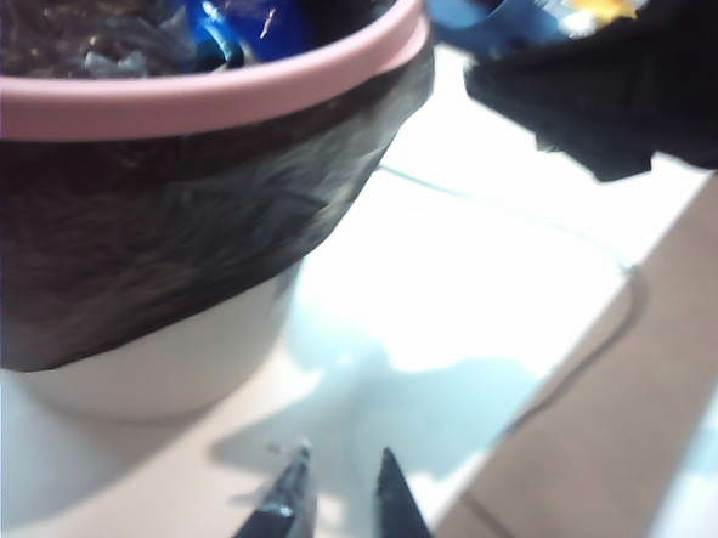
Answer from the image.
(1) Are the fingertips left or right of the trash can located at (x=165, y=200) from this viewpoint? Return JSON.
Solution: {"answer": "right"}
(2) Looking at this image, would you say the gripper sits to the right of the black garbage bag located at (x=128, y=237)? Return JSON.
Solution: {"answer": true}
